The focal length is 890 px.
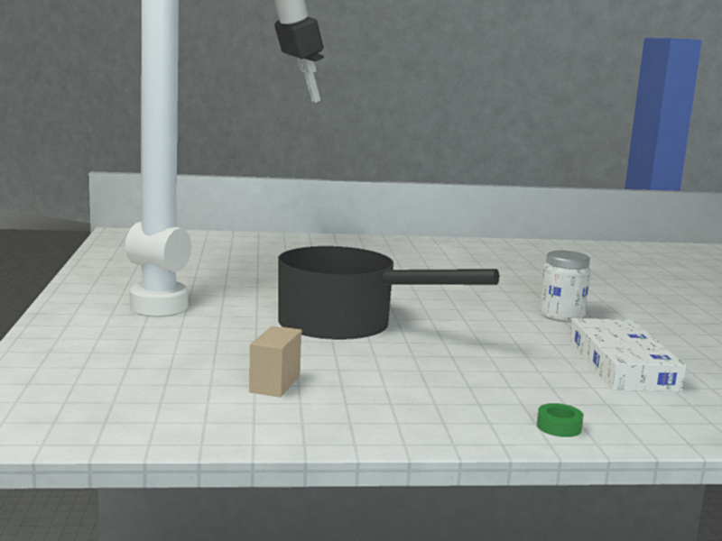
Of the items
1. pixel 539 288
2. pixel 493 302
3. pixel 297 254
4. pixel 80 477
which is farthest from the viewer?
pixel 539 288

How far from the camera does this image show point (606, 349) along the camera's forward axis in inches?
45.32

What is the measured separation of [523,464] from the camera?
91.5 cm

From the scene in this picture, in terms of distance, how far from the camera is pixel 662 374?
111.0 cm

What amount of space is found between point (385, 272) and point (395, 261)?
0.437m

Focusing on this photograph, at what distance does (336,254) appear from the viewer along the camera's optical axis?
1.377 metres

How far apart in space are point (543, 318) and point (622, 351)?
245mm

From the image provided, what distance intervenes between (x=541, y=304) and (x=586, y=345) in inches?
7.28

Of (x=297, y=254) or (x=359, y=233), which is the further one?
(x=359, y=233)

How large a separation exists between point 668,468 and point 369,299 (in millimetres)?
469

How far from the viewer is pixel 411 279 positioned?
122.4cm

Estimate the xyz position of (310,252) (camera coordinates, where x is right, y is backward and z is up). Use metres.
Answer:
(-0.077, -1.365, 0.029)

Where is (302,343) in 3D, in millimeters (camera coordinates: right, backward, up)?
(-80, -1221, -100)

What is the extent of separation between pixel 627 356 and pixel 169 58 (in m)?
0.734

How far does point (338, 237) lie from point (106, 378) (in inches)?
33.71

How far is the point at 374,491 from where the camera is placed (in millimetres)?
2063

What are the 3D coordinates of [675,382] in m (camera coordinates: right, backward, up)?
(0.396, -1.114, -0.141)

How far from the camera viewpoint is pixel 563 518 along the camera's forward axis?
213.6 centimetres

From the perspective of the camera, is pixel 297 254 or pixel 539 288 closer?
pixel 297 254

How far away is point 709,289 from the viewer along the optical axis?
1.603 meters

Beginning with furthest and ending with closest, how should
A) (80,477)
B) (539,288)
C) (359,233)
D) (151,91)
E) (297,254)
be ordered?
1. (359,233)
2. (539,288)
3. (297,254)
4. (151,91)
5. (80,477)

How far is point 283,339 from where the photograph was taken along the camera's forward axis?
104.9 centimetres
